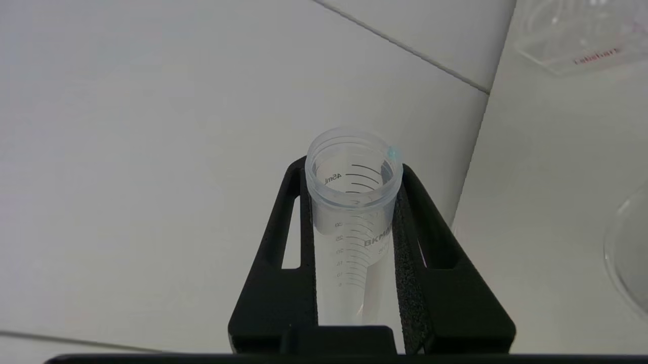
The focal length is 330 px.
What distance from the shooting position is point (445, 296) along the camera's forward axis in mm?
70

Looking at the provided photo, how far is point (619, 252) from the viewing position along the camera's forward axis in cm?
25.7

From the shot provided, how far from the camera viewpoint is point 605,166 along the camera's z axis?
286 mm

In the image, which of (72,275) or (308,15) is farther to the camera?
(308,15)

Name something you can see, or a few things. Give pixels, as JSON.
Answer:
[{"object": "clear test tube", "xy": [355, 201]}]

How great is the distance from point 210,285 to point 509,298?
0.303 meters

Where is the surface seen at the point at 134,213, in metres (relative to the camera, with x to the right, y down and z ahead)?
(-0.176, 0.032, 0.307)

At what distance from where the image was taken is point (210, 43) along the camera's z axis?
0.324 meters

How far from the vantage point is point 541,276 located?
30.7 centimetres

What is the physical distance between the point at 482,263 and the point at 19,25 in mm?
507

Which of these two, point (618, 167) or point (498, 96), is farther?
point (498, 96)

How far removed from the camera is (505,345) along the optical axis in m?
0.063

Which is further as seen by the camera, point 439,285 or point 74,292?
point 74,292

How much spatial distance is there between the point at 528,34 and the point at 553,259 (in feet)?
0.692

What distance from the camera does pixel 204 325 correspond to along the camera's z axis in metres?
0.326

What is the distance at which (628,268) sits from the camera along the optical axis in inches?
9.80

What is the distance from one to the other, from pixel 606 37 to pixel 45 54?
481 millimetres

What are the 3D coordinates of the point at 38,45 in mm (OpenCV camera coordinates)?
(-246, -117, 282)
